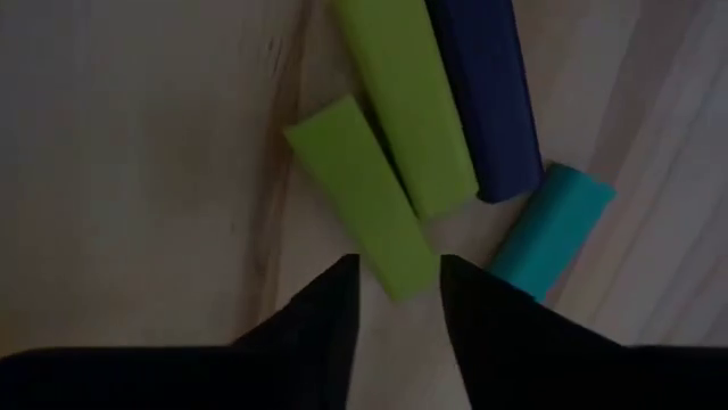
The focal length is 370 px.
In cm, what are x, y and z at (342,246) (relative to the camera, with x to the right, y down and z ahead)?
(-0.9, 1.5, 14.3)

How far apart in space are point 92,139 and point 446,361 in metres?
0.17

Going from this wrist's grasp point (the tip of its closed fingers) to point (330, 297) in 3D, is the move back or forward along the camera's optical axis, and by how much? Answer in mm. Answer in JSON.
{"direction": "back", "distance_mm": 34}

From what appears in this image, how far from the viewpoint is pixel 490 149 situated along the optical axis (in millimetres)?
125

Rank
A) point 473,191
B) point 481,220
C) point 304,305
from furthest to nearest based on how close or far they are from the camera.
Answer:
point 481,220
point 473,191
point 304,305

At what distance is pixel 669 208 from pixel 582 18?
0.10 m

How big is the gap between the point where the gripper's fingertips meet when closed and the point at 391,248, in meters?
0.02

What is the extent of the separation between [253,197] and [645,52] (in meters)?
0.16

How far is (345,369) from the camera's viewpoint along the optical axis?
81mm

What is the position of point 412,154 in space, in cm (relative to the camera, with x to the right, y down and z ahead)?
(1.5, -1.7, 12.0)

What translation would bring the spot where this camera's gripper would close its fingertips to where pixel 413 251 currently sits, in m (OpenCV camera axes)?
(0.006, -0.003, 0.024)

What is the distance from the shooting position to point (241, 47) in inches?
4.41

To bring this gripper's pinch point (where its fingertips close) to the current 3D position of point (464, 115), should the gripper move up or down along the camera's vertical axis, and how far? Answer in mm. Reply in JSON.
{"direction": "up", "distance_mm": 48}

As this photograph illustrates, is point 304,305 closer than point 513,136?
Yes

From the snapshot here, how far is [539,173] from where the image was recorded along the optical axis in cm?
13.4

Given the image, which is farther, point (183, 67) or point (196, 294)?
point (196, 294)

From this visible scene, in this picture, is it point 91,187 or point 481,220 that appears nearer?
point 91,187

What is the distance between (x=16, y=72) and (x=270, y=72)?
0.07 m

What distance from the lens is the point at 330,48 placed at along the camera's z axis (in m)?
0.12

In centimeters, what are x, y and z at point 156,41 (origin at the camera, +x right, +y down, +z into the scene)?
(-6.2, -4.8, 10.7)

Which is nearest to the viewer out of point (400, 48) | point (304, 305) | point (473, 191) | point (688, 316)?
point (304, 305)

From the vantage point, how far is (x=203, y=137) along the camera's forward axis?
0.12 m

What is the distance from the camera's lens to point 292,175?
12.9 cm

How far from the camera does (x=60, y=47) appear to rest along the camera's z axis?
0.338 ft

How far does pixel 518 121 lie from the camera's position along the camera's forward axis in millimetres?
124

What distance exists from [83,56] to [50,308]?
88mm

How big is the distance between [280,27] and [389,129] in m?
0.04
